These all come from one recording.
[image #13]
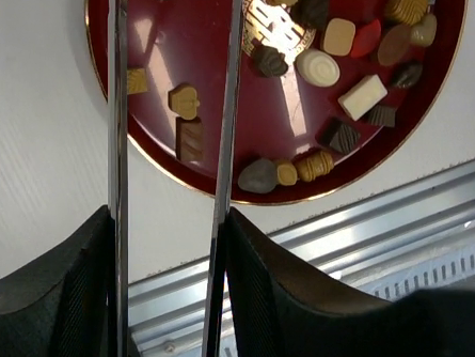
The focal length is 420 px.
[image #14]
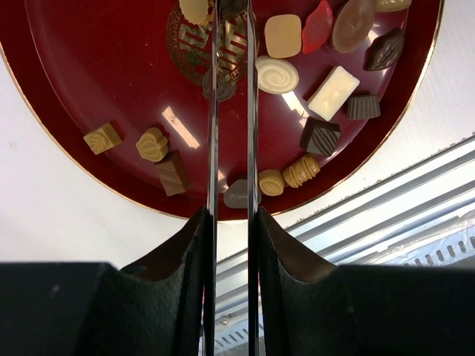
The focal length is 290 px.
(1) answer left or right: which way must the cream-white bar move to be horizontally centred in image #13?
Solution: left
